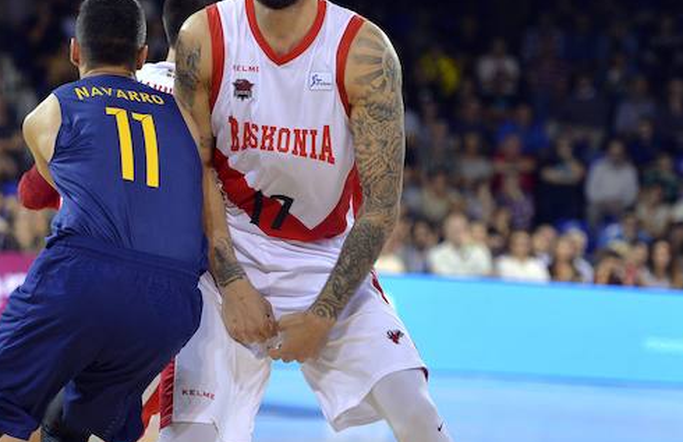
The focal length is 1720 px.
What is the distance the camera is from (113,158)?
4941 millimetres

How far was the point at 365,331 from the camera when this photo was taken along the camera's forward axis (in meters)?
5.02

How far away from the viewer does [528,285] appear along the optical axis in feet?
59.4

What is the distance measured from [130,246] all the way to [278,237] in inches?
22.8

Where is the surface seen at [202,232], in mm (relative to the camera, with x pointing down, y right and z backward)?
(33, -415, -5153)

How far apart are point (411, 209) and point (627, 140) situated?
171 inches

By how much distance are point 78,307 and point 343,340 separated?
0.80 metres

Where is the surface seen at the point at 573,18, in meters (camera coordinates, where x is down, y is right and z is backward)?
(-3.39, 3.88, -29.29)

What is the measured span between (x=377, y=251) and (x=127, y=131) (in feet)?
2.65

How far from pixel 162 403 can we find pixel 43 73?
20596mm

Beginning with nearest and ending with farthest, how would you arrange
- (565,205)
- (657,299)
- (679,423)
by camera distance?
1. (679,423)
2. (657,299)
3. (565,205)

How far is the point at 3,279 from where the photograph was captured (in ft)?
56.9

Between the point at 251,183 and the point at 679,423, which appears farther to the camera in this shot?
the point at 679,423

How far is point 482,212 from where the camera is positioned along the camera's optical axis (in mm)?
22123

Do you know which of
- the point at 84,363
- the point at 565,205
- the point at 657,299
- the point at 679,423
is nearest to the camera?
the point at 84,363

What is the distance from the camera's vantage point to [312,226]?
5294 millimetres

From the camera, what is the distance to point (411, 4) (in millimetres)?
30305

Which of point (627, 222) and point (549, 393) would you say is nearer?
point (549, 393)

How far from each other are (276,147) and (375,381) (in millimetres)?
773

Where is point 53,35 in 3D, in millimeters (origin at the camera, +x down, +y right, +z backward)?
(-2821, -4373, -26068)

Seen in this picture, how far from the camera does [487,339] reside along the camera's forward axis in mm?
18426

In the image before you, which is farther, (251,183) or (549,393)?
(549,393)

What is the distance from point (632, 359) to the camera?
18433 millimetres
